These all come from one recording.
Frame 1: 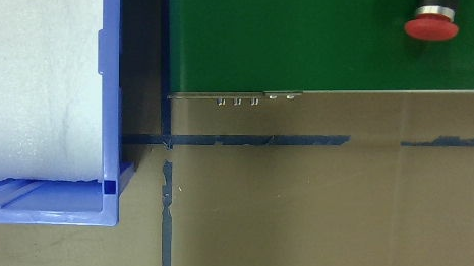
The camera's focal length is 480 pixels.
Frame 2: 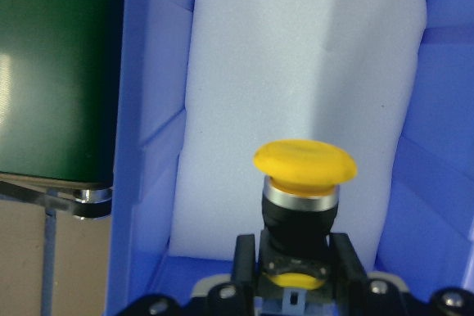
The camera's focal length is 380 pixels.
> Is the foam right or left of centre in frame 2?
right
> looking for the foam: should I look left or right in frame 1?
left
